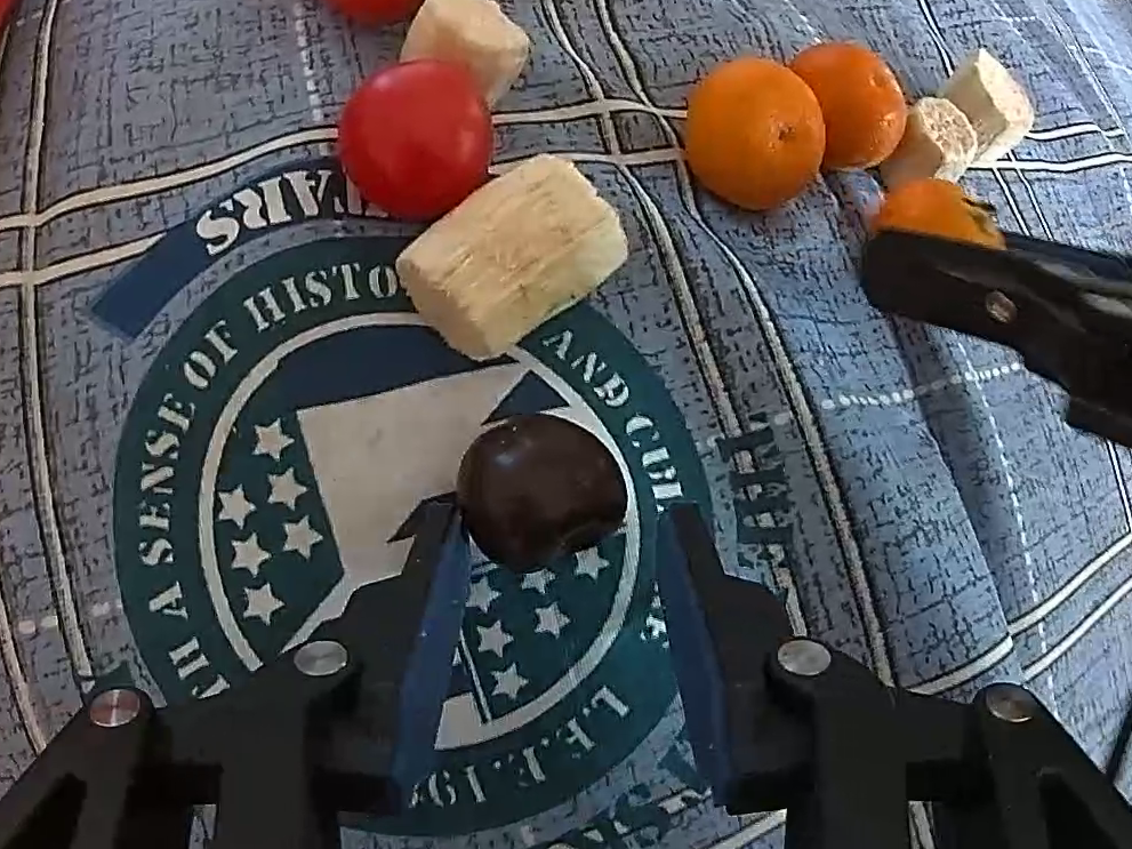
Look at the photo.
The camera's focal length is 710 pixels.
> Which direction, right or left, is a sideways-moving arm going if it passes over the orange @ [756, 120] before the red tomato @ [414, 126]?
Left
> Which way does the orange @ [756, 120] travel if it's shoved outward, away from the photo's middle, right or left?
Right
